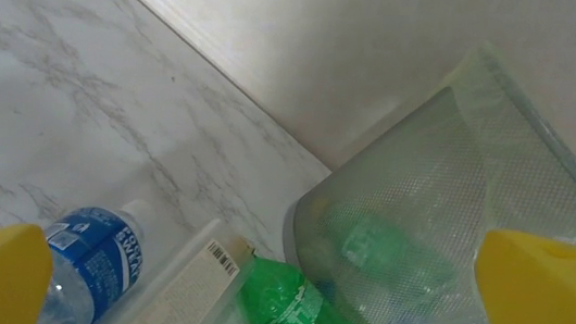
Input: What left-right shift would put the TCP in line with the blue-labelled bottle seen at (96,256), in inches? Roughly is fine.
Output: Left by 4 inches
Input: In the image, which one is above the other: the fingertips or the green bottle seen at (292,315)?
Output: The fingertips
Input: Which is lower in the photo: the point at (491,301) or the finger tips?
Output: The point at (491,301)
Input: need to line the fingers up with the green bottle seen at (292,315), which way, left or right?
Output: Right
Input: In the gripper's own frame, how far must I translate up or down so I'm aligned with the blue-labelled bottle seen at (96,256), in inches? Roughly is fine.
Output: Down by 5 inches
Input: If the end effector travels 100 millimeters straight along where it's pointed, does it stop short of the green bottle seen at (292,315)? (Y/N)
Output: Y
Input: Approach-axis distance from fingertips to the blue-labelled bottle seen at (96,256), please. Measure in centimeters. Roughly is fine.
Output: ~10 centimeters
